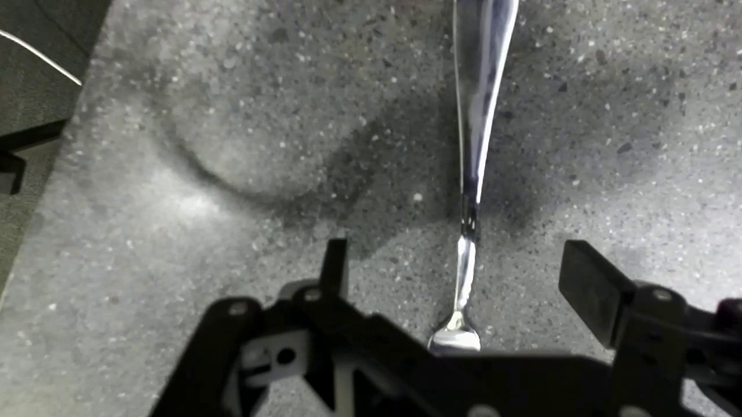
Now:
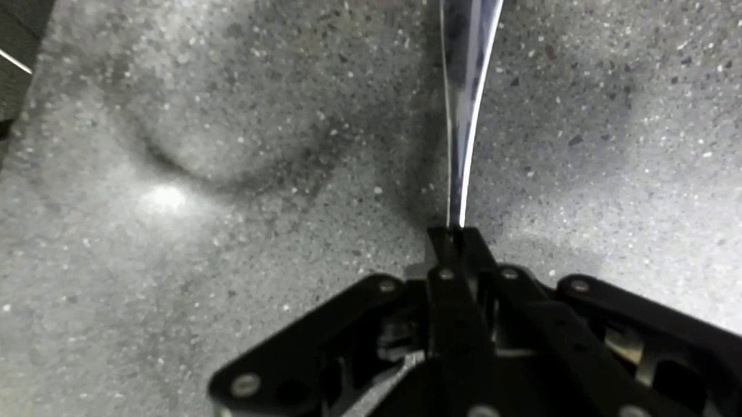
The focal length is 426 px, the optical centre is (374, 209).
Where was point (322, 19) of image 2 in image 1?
[367, 24]
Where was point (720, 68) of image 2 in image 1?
out of view
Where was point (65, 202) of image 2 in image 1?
[111, 205]
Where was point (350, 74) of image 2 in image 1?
[393, 79]
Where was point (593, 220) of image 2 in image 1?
[641, 231]
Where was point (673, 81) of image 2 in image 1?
[732, 87]
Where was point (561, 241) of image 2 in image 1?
[606, 252]
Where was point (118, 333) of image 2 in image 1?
[157, 335]
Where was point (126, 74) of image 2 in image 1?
[174, 79]
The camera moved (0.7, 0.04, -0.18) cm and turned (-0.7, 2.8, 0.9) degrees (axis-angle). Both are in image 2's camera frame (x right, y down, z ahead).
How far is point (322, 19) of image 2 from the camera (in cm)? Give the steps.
Match in image 1: (367, 24)
Lens distortion: small
Without the rotation = (367, 24) rotated by (0.7, -2.8, -0.9) degrees = (343, 18)
Shift in x = 343 - 322 = 21 px
Pixels from centre = 343 - 374 = -31 px
Depth = (focal length · move right - pixels from centre · move ahead) / shift = (426 · 0.7 - (-31) · (-0.18)) / 21 = (298.2 - 5.58) / 21 = 292.62 / 21 = 13.9 cm
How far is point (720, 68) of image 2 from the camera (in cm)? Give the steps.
Match in image 1: out of view, so can't triangulate
Depth ≈ 15.5 cm
